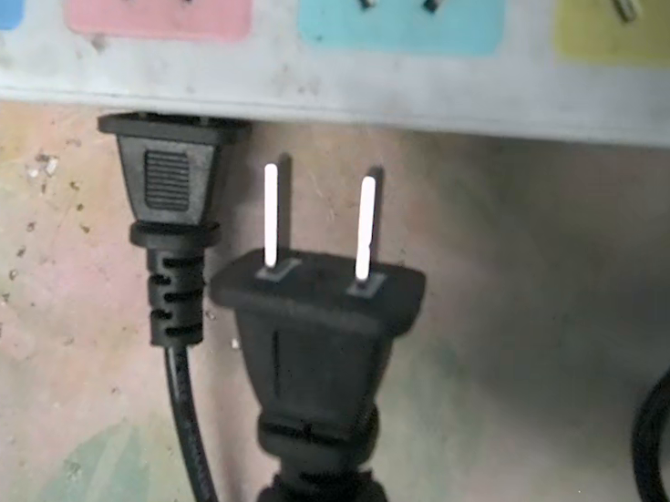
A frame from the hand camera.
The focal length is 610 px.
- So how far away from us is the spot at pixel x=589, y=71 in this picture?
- 10.0 centimetres.
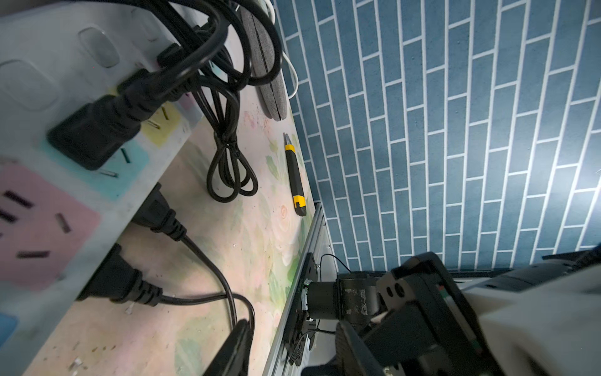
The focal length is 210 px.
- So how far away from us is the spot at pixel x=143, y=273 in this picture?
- 14.2 centimetres.
